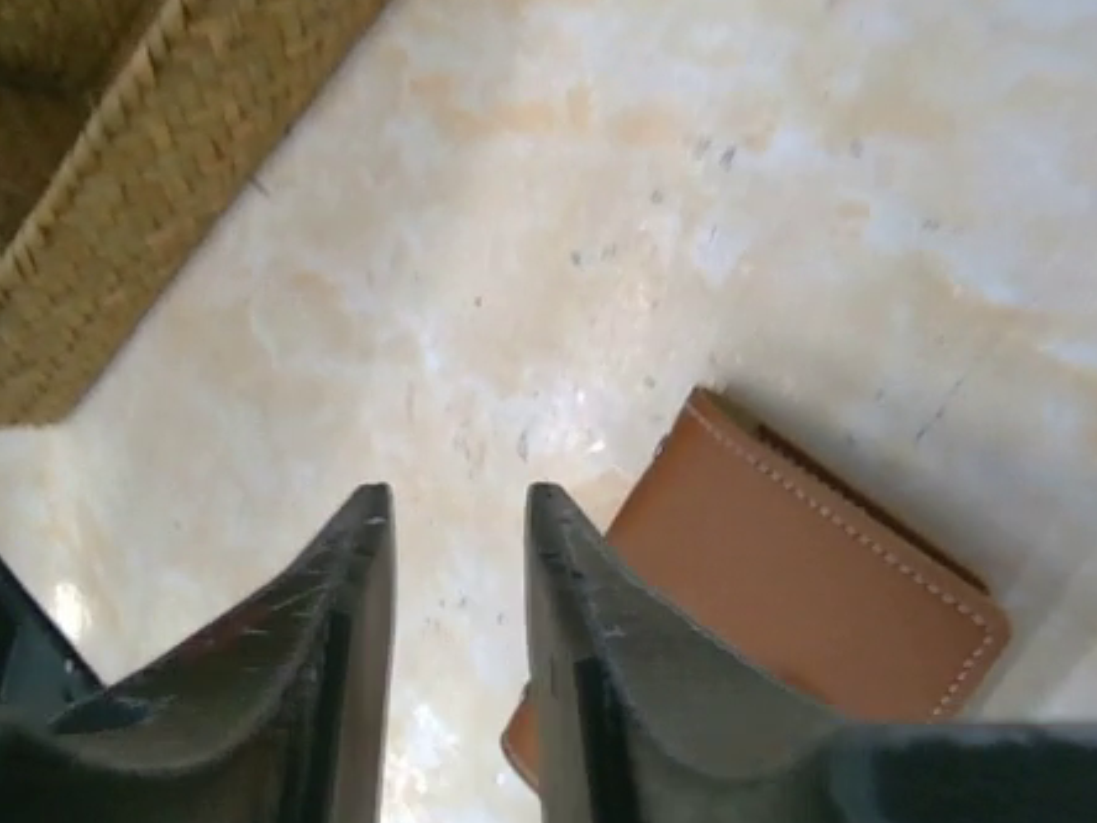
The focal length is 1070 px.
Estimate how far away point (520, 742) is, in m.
0.261
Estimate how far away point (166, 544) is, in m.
0.365
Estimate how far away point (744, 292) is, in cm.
23.6
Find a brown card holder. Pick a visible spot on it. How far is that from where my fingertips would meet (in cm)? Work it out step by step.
Where the fingertips would meet: pixel (461, 503), depth ~ 14.9 cm
Brown card holder: pixel (856, 614), depth ~ 20.5 cm
Ahead = object depth - fingertip depth = 20.5 - 14.9 = 5.6 cm
Right of the fingertips ~ 7.4 cm
Down from the fingertips ~ 2.9 cm
Straight-line distance = sqrt(ahead**2 + right**2 + down**2) = sqrt(5.6**2 + 7.4**2 + 2.9**2) = 9.7 cm
